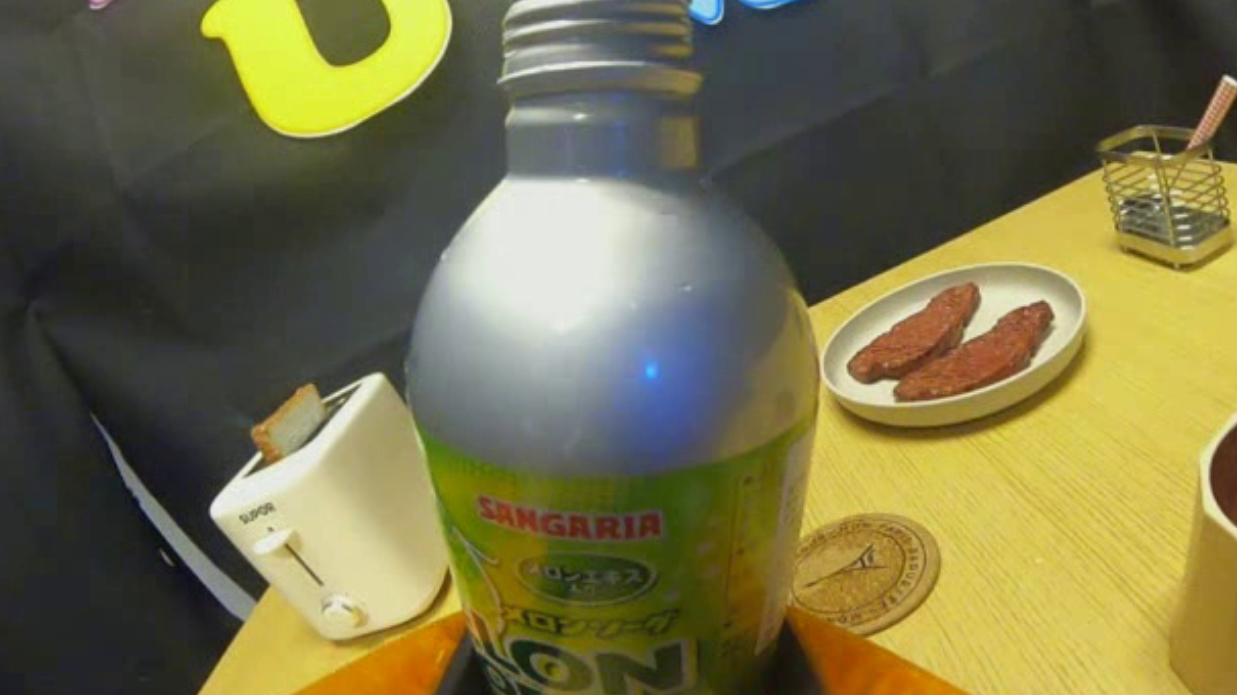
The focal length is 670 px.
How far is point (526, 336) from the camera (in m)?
0.081
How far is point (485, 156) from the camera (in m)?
0.705
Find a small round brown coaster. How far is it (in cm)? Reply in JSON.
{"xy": [872, 557], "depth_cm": 31.5}
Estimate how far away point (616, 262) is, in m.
0.083
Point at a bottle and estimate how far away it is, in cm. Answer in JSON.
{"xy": [608, 362], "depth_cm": 8.0}
